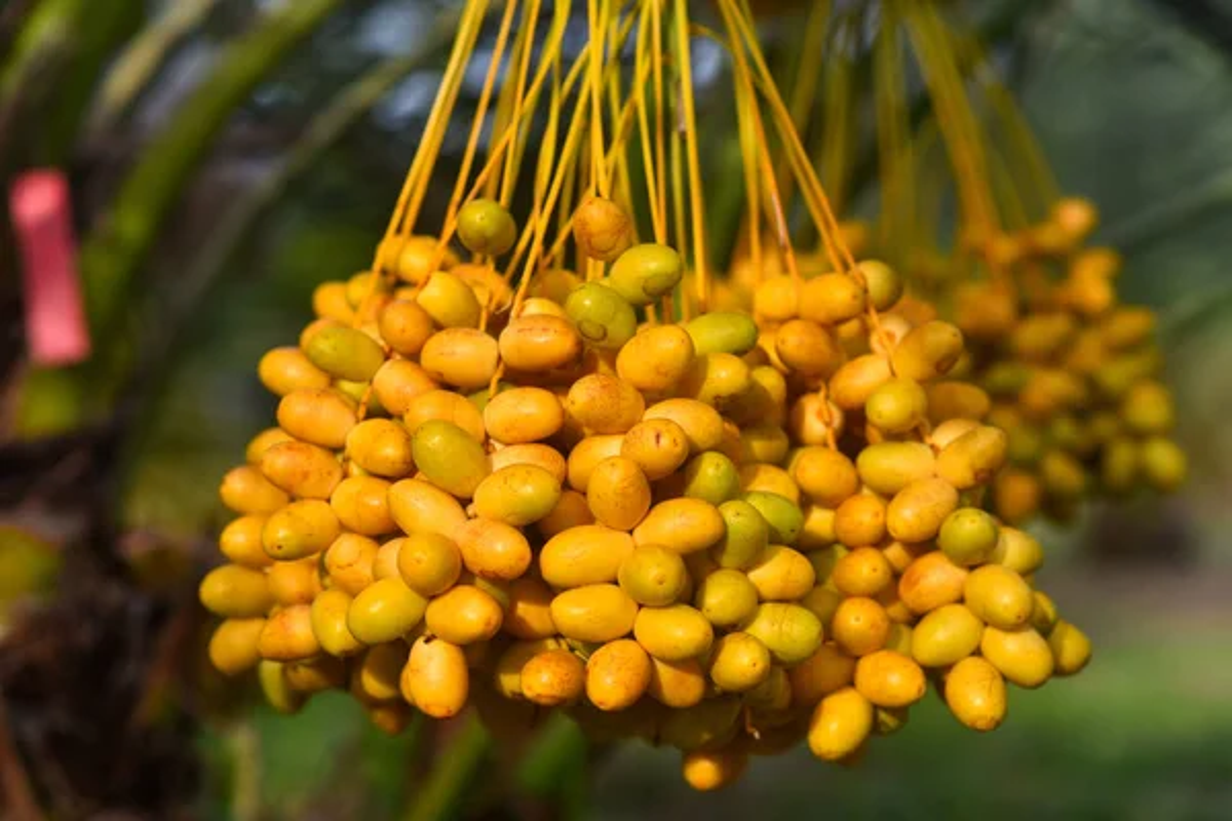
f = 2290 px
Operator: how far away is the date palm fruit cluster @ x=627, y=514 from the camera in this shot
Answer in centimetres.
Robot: About 76.3 cm
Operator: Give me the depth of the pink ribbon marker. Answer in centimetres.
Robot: About 117.1 cm
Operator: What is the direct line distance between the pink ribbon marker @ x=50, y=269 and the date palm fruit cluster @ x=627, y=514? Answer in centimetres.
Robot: About 51.3 cm
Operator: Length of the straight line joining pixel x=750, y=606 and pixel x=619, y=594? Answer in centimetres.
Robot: About 4.6 cm
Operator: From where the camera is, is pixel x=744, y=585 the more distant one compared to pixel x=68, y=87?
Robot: No
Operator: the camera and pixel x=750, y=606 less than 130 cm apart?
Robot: Yes
